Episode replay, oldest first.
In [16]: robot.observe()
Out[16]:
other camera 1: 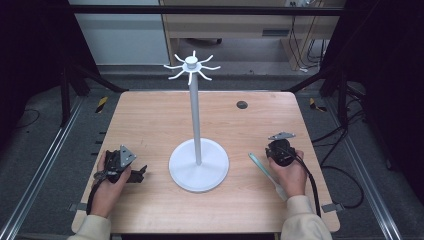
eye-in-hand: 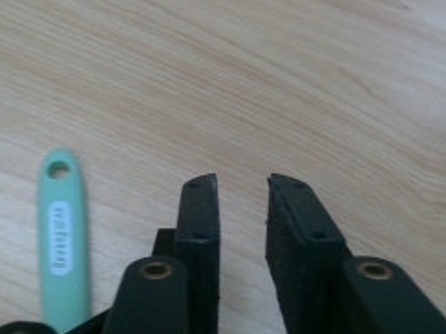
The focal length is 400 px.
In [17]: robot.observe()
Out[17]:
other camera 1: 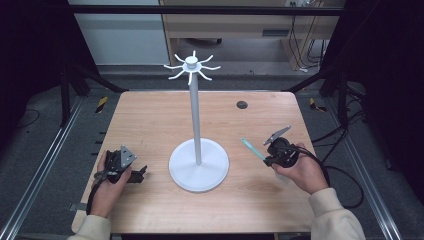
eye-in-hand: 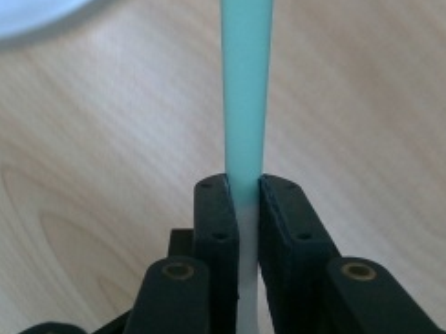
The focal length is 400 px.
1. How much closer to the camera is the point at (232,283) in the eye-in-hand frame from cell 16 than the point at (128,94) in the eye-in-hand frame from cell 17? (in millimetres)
56
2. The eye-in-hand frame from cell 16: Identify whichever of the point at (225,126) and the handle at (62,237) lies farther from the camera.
point at (225,126)
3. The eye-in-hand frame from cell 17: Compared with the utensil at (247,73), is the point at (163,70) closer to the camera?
no
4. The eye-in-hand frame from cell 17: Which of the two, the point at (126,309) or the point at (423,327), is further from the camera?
point at (126,309)
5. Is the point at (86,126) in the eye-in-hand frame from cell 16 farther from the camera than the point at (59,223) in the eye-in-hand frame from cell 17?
no
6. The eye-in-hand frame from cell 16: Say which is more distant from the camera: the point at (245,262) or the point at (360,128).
point at (360,128)
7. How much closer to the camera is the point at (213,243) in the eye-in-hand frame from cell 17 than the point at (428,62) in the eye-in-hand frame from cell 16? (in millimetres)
118
